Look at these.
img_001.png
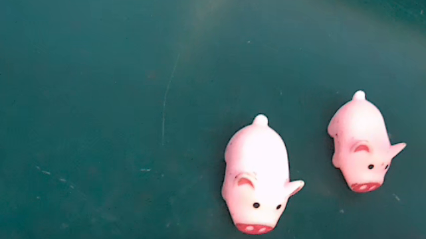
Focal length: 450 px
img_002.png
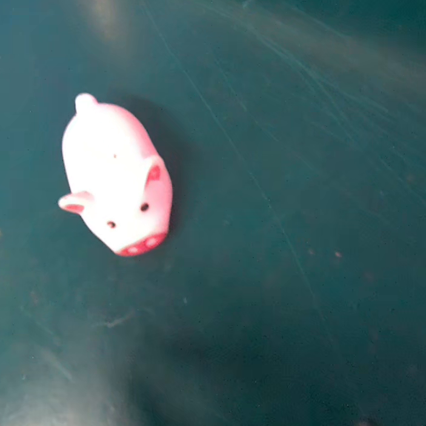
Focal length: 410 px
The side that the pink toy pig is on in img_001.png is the right.
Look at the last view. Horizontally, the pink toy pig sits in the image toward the left.
